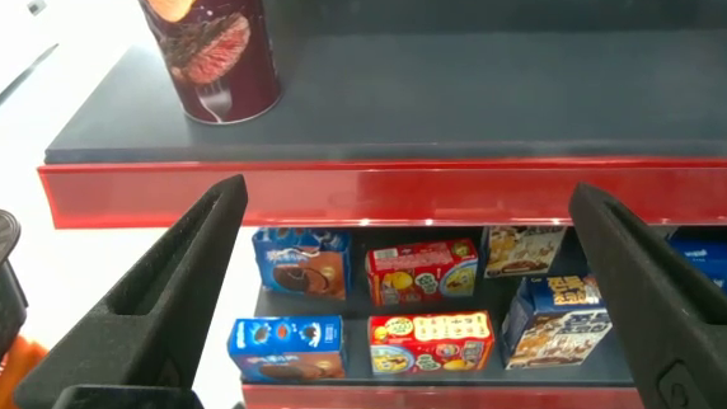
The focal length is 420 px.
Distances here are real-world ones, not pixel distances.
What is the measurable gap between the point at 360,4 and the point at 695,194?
282 mm

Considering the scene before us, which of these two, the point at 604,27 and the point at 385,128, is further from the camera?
the point at 604,27

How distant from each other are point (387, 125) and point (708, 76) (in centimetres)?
22.9

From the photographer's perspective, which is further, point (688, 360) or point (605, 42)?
point (605, 42)

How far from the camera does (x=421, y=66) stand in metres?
0.29

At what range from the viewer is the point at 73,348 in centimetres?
7.0

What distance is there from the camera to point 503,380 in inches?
19.59

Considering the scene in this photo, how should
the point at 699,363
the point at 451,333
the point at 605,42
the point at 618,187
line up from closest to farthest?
the point at 699,363 < the point at 618,187 < the point at 605,42 < the point at 451,333

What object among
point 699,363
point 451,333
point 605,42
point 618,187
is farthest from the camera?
point 451,333

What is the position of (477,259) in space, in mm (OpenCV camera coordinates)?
(146, 71, 525)

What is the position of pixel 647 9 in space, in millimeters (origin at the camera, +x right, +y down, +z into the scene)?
(237, -162, 340)

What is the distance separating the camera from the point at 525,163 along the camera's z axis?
0.753ft

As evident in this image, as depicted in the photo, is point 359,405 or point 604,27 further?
point 359,405

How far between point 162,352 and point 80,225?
8.90 inches

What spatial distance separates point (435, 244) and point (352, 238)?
12.3 centimetres

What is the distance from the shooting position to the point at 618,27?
322 millimetres

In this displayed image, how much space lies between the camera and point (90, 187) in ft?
0.79

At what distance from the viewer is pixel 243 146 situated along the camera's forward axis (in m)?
0.24

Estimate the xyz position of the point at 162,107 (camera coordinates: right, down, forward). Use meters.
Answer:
(-0.127, -0.061, 0.266)

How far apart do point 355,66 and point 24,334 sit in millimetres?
316

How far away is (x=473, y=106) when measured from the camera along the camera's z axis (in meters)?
0.26

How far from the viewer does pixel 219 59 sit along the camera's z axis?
0.752ft

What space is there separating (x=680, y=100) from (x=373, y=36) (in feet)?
0.70
